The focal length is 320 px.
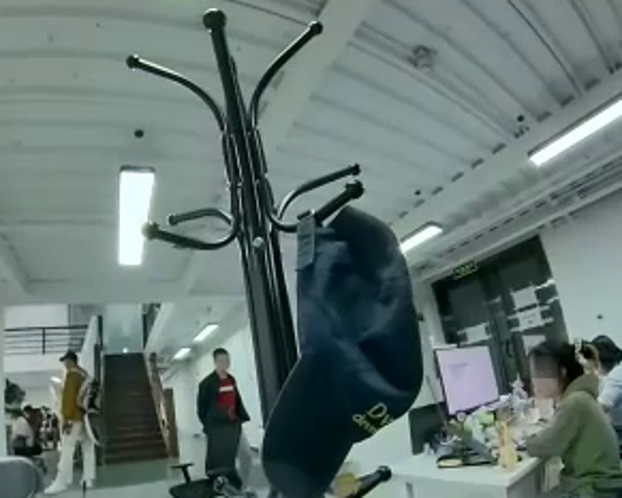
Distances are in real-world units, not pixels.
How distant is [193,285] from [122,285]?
92.1cm

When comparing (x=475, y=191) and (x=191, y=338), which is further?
(x=191, y=338)

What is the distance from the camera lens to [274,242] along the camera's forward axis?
413 mm

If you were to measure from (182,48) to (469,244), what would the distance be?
4013 mm

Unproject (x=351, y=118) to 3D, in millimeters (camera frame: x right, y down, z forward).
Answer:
(301, -925, 2392)

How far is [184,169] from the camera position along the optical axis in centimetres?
241.9

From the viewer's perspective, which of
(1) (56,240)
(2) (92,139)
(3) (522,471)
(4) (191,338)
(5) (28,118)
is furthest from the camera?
(4) (191,338)

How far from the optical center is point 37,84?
1.40 m

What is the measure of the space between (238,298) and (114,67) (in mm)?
3468

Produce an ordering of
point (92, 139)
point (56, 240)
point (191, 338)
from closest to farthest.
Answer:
point (92, 139)
point (56, 240)
point (191, 338)

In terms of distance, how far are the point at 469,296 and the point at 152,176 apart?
4.37 meters

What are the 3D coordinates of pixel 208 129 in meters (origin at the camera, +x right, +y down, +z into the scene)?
(-0.653, -0.833, 2.157)

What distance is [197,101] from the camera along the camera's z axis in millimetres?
1939

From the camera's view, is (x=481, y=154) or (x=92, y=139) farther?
(x=481, y=154)

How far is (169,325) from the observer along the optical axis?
13.369 feet

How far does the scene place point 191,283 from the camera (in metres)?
3.80

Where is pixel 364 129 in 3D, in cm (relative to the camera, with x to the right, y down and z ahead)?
(40.6, -88.9, 251.3)

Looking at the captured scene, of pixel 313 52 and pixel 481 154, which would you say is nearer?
pixel 313 52

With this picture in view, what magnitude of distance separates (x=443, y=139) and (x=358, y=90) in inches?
38.13

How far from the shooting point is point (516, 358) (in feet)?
13.07

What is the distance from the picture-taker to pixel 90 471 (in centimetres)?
259.5

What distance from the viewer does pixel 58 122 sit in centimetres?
166.1

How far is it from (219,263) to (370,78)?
2.63m
